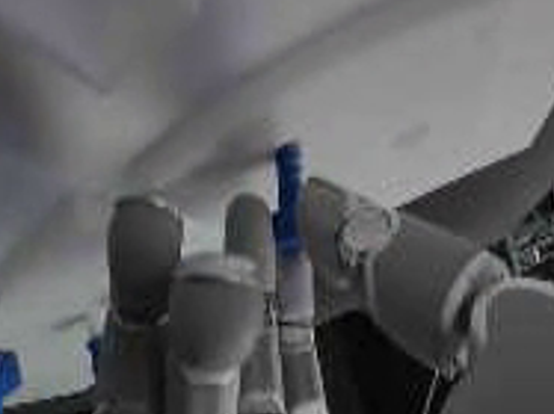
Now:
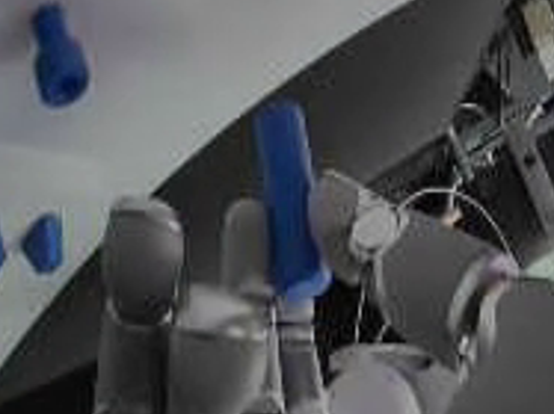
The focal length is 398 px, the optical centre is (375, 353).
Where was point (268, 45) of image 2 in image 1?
[410, 178]
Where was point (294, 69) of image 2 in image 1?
[419, 194]
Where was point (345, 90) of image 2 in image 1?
[446, 208]
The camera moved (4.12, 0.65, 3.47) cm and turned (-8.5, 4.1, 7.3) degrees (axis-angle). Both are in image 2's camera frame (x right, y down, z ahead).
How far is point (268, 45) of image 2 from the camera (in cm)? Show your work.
Match in image 1: (410, 178)
Lens distortion: too large to triangulate
Depth by eye: about 15.4 cm
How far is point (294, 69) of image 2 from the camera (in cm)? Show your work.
Match in image 1: (419, 194)
Lens distortion: too large to triangulate
Depth by eye: about 18.8 cm
